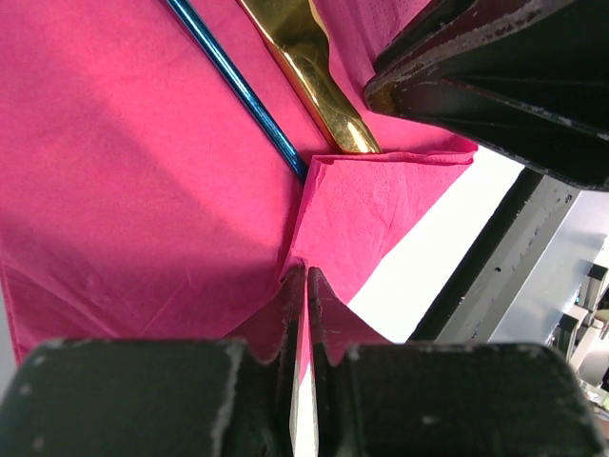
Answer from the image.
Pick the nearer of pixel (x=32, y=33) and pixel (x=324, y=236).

pixel (x=32, y=33)

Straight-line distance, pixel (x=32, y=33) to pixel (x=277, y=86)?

~6.1 cm

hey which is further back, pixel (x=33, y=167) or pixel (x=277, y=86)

pixel (x=277, y=86)

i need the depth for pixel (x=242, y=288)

~13.4 cm

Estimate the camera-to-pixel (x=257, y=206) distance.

~12.5 cm

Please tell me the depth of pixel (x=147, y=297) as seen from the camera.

~11.0 cm

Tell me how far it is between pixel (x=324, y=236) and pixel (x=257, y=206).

~3.4 cm

